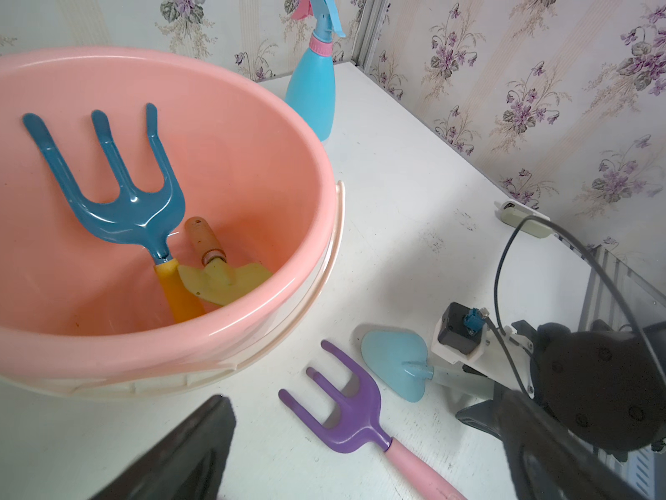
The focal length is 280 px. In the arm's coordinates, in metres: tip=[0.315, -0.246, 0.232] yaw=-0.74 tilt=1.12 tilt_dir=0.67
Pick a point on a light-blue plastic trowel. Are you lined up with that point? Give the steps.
Light-blue plastic trowel: at (393, 351)
Spot straight below the gripper: (294, 443)
Error right in the image ~ 0.103 m
Error up in the image ~ 0.087 m
Image right, in the arm's axes = (cos(yaw), sin(yaw)) = (cos(-0.74), sin(-0.74)) = (0.738, -0.674)
Image up, in the arm's axes = (-sin(yaw), cos(yaw)) = (0.674, 0.738)
Move = error right * image right + error up * image up = 0.103 * (0.738, -0.674) + 0.087 * (0.674, 0.738) = (0.135, -0.005) m
Target = tip + move = (0.315, -0.246) + (0.135, -0.005) = (0.450, -0.251) m
Distance to move = sqrt(0.135**2 + (-0.005)**2) = 0.135 m
Lined up (within 0.02 m)? 0.135 >= 0.02, so no
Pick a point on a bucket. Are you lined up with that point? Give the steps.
Bucket: at (53, 268)
Spot straight below the gripper: (294, 443)
Error right in the image ~ -0.191 m
Error up in the image ~ 0.089 m
Image right, in the arm's axes = (cos(yaw), sin(yaw)) = (cos(-0.74), sin(-0.74)) = (0.738, -0.674)
Image up, in the arm's axes = (-sin(yaw), cos(yaw)) = (0.674, 0.738)
Move = error right * image right + error up * image up = -0.191 * (0.738, -0.674) + 0.089 * (0.674, 0.738) = (-0.081, 0.194) m
Target = tip + move = (0.315, -0.246) + (-0.081, 0.194) = (0.234, -0.052) m
Distance to move = sqrt((-0.081)**2 + 0.194**2) = 0.210 m
Lined up (within 0.02 m)? 0.210 >= 0.02, so no
